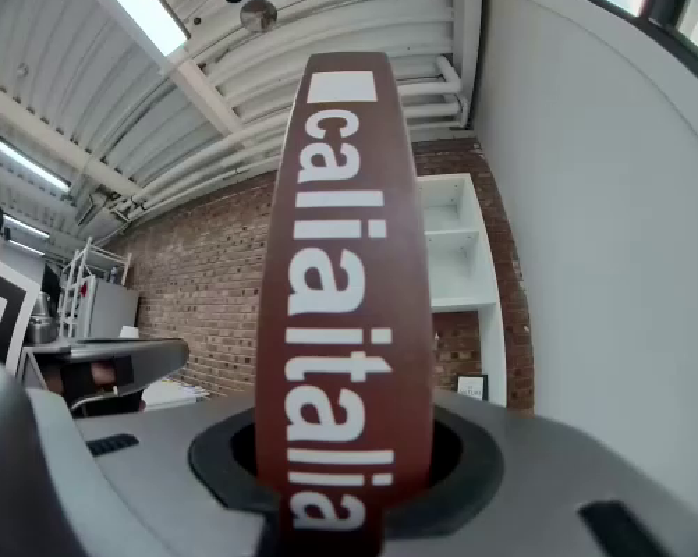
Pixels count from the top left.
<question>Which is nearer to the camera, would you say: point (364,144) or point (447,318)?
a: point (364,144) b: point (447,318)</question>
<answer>a</answer>
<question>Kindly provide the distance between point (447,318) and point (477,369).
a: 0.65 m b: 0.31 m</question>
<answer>b</answer>
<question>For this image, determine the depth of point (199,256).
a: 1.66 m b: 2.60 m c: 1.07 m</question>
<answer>a</answer>
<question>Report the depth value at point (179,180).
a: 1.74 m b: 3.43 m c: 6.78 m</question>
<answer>a</answer>
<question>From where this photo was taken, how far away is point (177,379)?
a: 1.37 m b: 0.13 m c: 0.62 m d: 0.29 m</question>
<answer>a</answer>
